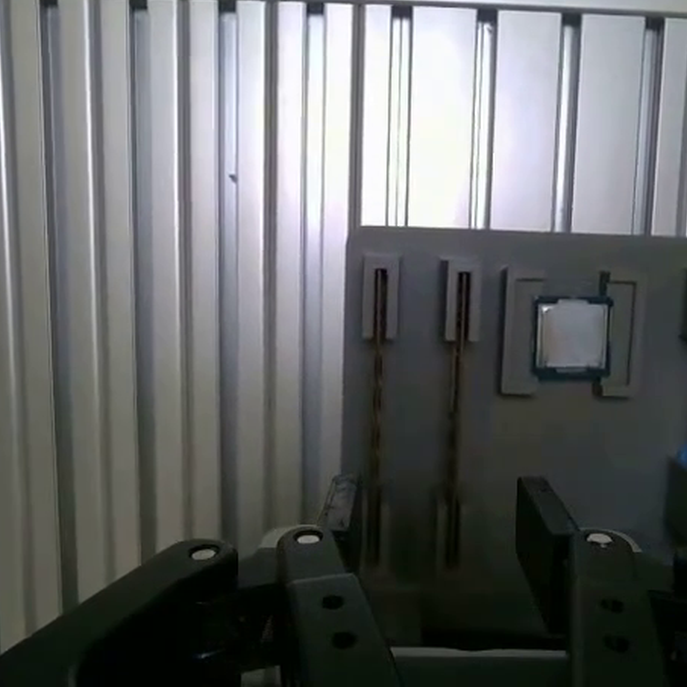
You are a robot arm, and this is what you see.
Width of the square silver processor chip at (x=572, y=323) please.
Around 3.2 cm
Find the depth of the grey parts holder at (x=602, y=437).
Around 28.8 cm
